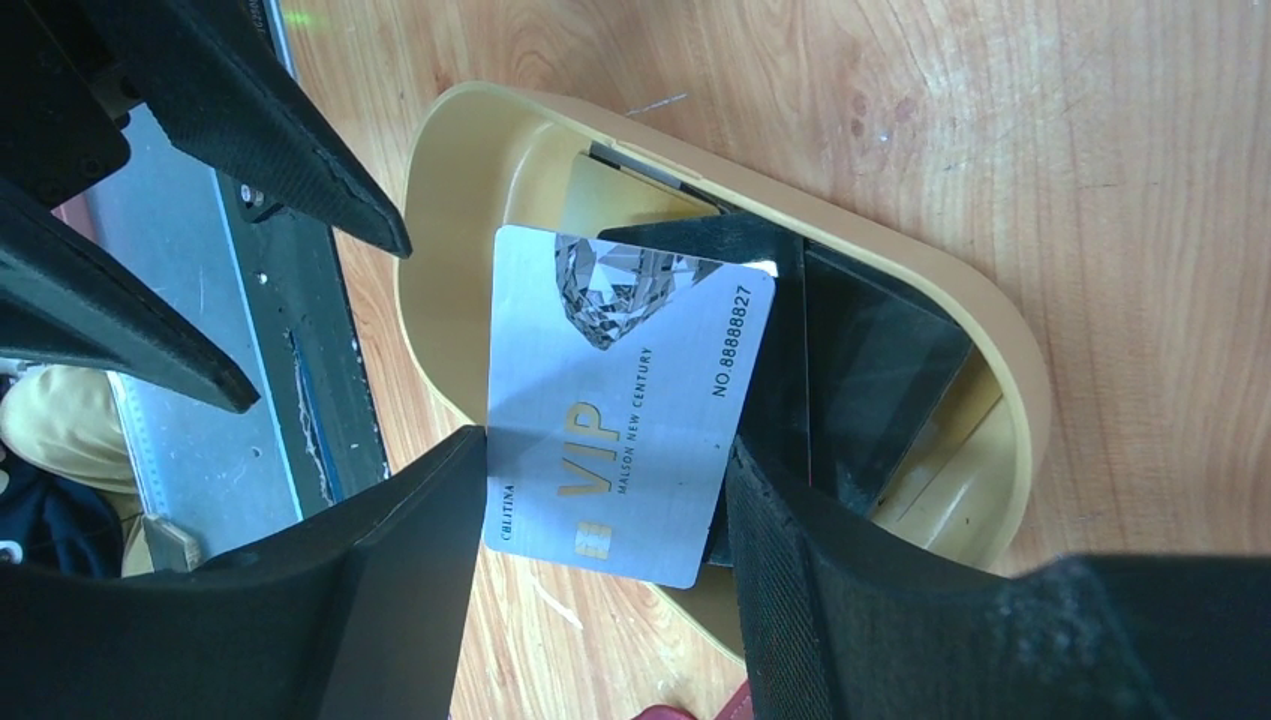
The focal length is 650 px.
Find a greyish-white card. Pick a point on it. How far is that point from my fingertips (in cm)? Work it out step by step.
Where the fingertips would meet: at (604, 441), depth ≈ 14.9 cm
Greyish-white card: at (624, 323), depth ≈ 12.8 cm
Ahead = object depth − fingertip depth = 12.8 − 14.9 = -2.1 cm
Right of the fingertips ≈ 0.5 cm
Down from the fingertips ≈ -2.6 cm
Straight-line distance = √(ahead² + right² + down²) = √((-2.1)² + 0.5² + (-2.6)²) = 3.4 cm
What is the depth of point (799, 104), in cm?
16.3
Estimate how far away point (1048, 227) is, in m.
0.134
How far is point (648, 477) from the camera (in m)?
0.144
